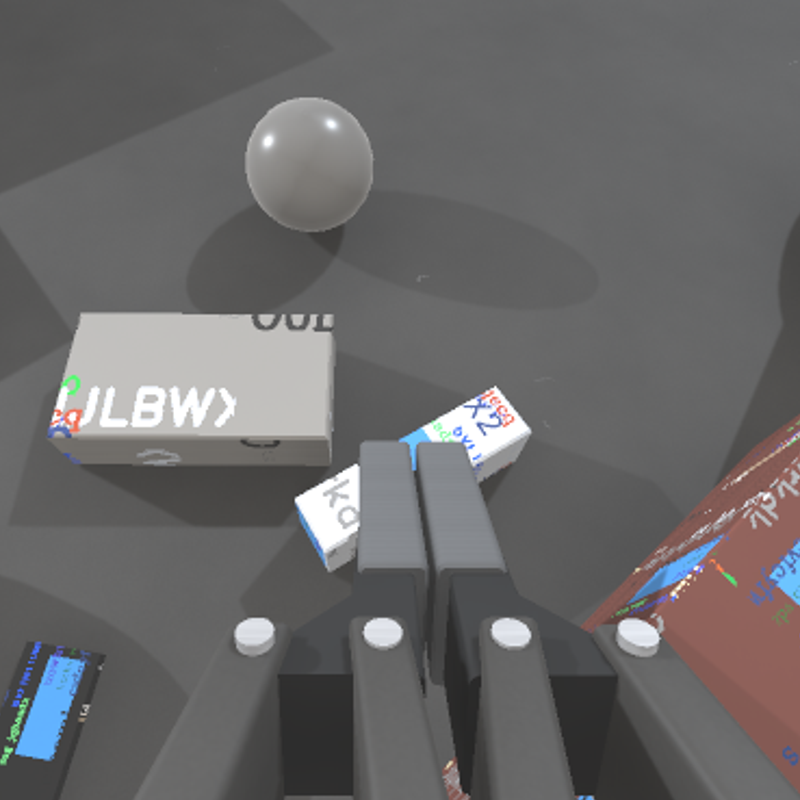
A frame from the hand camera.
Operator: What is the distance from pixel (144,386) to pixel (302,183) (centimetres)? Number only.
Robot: 7.8
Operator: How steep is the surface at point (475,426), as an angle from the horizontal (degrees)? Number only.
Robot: 0
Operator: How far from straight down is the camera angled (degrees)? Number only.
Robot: 28
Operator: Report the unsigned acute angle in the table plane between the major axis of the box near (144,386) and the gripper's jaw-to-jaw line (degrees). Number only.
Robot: 0
